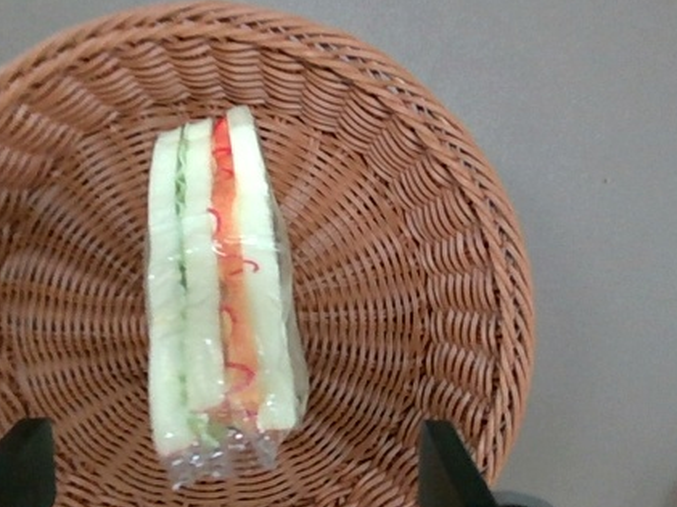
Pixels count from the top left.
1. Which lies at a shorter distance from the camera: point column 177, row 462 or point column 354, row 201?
point column 177, row 462
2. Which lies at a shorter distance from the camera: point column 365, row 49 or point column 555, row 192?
point column 365, row 49
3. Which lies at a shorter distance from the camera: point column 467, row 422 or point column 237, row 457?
point column 237, row 457
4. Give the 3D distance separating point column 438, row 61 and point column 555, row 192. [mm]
92
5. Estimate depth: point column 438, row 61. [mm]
318
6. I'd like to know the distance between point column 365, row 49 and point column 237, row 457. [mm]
167
